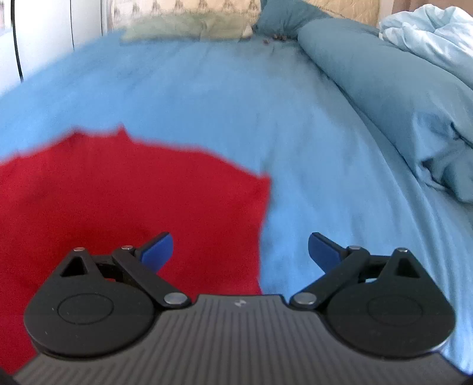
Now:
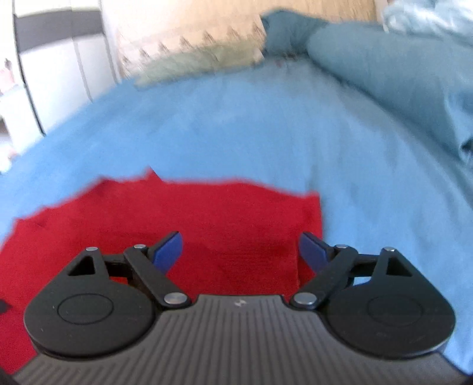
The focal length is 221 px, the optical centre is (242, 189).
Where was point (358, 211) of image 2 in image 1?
[303, 197]
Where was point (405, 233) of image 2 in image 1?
[343, 226]
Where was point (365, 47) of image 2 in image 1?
[353, 49]
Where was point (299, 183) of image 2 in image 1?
[255, 163]
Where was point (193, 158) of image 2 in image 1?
[163, 122]
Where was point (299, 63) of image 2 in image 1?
[285, 46]
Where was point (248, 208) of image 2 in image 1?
[205, 177]
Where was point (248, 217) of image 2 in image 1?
[204, 185]
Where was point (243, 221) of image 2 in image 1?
[199, 188]
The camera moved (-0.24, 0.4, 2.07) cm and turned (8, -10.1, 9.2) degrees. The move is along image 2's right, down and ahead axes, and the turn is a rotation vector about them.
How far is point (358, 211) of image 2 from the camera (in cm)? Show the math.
Same point in image 1: (303, 197)
Lens distortion: too large to triangulate
Estimated depth ≈ 17.3 cm
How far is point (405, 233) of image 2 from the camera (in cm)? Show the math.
Same point in image 1: (343, 226)
Lens distortion: too large to triangulate
Estimated depth ≈ 14.2 cm
